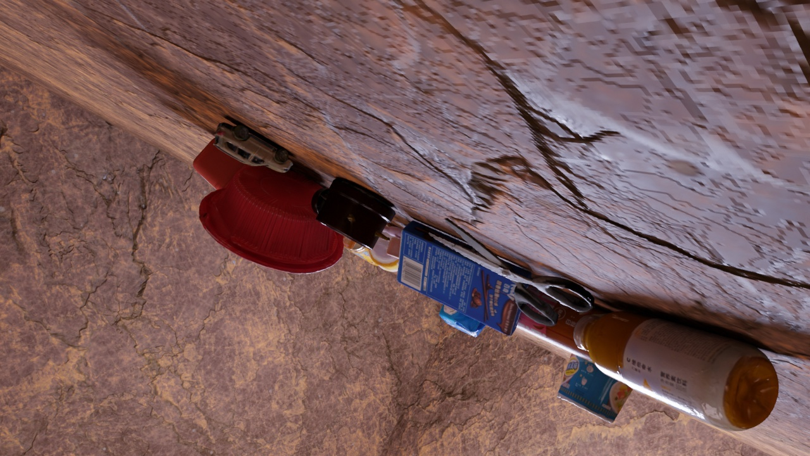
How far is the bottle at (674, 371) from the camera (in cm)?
50.6
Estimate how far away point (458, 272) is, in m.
0.666
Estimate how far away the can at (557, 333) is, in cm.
66.5
